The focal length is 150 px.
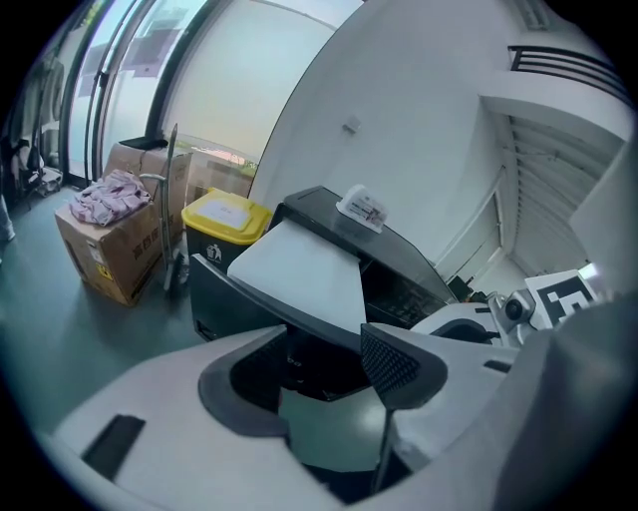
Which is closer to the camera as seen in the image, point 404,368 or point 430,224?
point 404,368

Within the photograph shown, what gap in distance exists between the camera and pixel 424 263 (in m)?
0.496

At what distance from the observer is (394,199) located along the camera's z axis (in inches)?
41.35

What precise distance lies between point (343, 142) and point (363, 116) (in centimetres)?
19.8

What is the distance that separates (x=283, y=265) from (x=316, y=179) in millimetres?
846

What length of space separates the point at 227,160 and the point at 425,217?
1.822 m

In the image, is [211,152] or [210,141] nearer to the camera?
[210,141]

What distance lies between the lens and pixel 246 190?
1.244 m

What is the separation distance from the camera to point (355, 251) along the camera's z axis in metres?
0.284

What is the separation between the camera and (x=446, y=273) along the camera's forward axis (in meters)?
2.478

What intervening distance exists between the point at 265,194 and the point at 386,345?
94.4cm

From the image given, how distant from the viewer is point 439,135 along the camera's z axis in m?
0.765

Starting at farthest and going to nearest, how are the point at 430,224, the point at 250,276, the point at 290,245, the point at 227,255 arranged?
1. the point at 430,224
2. the point at 227,255
3. the point at 290,245
4. the point at 250,276

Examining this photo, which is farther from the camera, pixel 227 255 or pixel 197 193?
pixel 197 193

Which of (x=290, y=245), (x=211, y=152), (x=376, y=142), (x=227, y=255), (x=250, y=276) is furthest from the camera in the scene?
(x=211, y=152)

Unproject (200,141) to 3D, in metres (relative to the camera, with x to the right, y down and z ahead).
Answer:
(-0.871, -0.809, 0.764)

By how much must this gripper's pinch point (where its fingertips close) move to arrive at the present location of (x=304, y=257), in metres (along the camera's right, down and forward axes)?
(-0.027, -0.047, 0.063)

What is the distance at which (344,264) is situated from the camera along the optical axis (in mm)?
201

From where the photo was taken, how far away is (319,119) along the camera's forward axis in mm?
649

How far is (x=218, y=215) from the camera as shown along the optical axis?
58.2 cm

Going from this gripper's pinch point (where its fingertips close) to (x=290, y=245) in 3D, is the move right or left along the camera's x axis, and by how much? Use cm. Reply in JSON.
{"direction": "left", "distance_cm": 4.4}

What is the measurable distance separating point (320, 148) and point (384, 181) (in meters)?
0.494

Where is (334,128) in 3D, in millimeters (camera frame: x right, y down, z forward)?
(75, -689, 692)

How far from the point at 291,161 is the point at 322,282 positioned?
833 millimetres

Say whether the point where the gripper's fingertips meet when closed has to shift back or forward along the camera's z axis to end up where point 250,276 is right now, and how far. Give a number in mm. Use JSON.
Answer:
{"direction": "forward", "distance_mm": 20}

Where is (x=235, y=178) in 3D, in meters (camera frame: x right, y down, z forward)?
(-0.756, -0.660, 1.151)

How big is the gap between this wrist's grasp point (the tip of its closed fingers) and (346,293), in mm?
59
